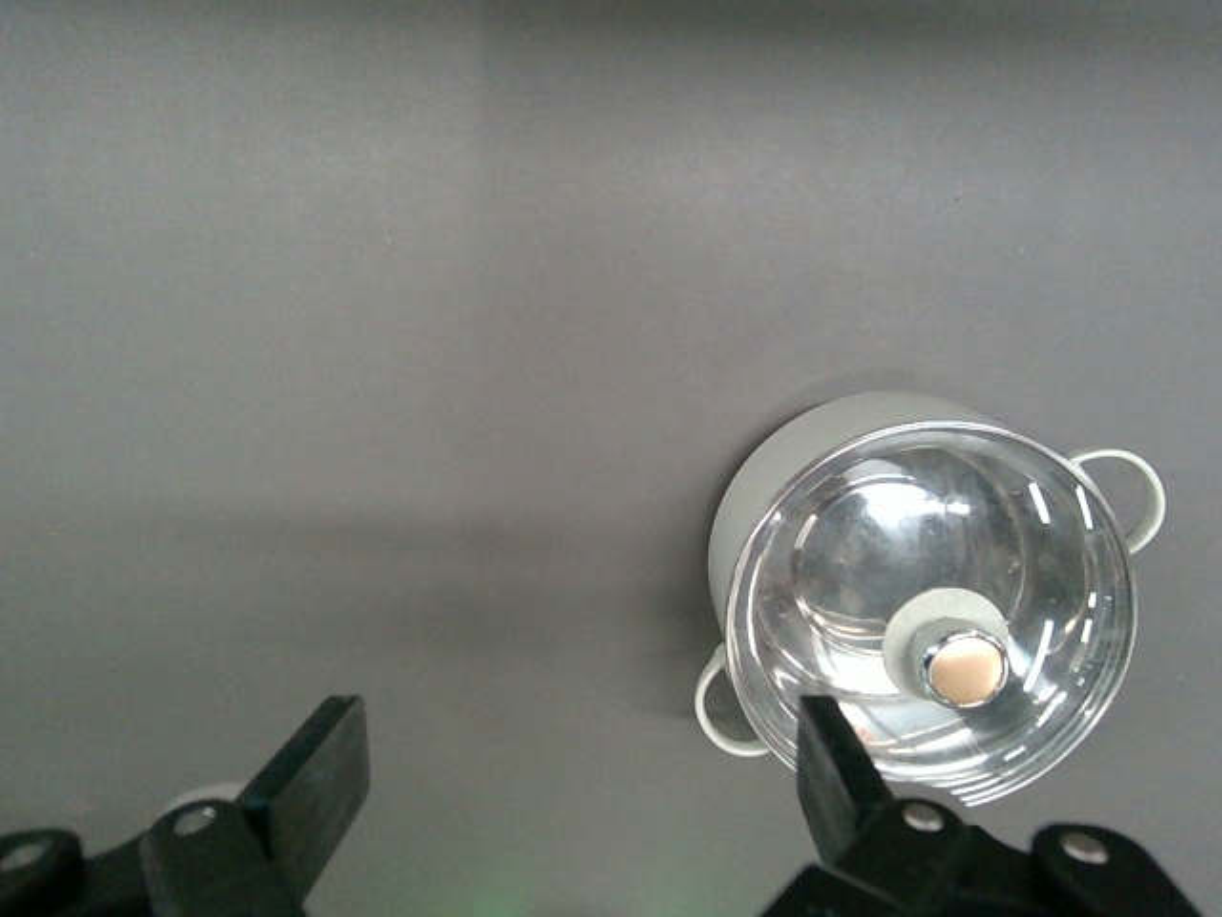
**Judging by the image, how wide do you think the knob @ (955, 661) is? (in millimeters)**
Around 42mm across.

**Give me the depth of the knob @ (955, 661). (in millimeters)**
380mm from the camera.

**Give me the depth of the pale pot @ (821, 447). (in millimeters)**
Roughly 438mm.

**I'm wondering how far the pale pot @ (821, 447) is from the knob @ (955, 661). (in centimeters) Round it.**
Roughly 14cm in a straight line.

